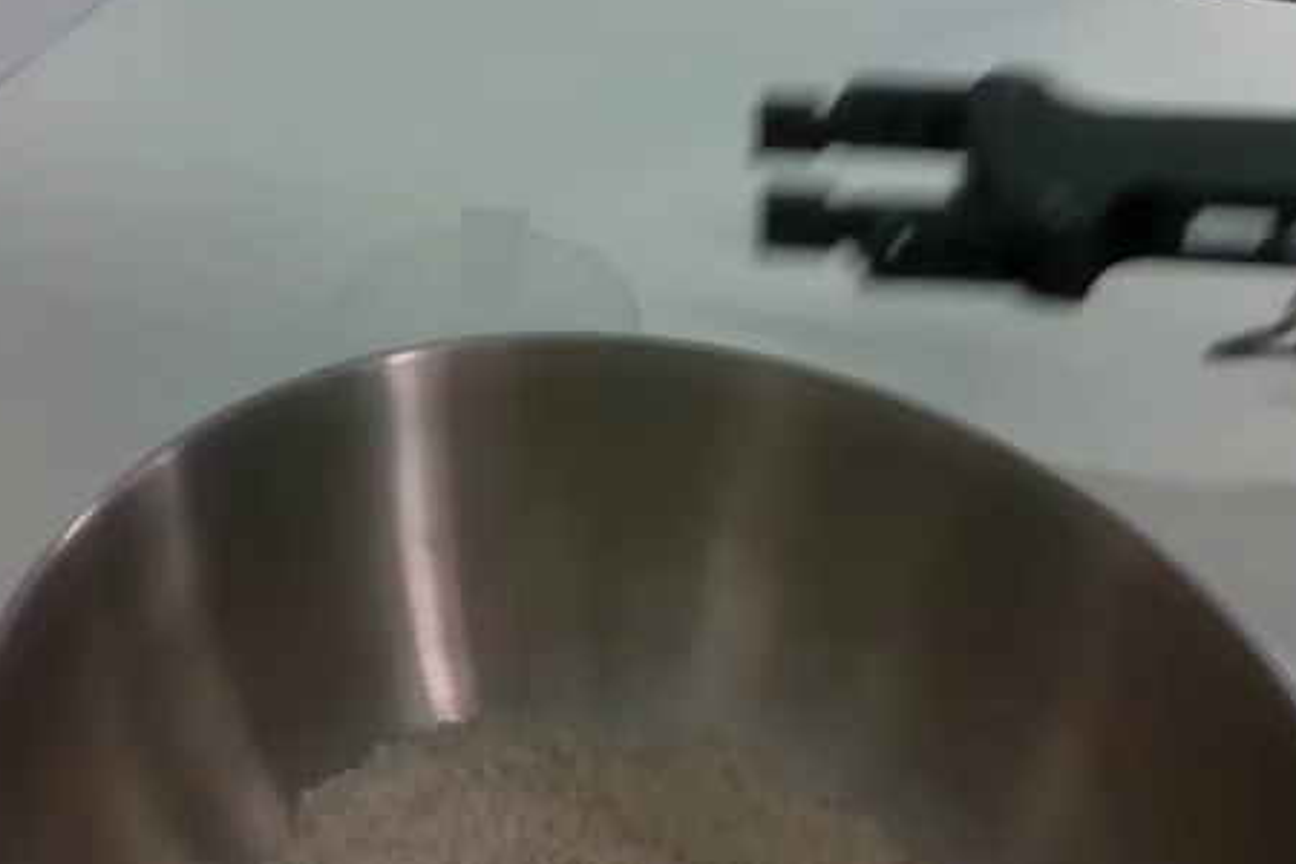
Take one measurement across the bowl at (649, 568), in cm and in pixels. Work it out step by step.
Actual size: about 21.9 cm
Edges: (7, 609), (1222, 609)
Size in the image = 1222 - 7 = 1215 px
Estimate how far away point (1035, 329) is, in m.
0.53
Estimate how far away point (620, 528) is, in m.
0.39
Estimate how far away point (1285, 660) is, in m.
0.42
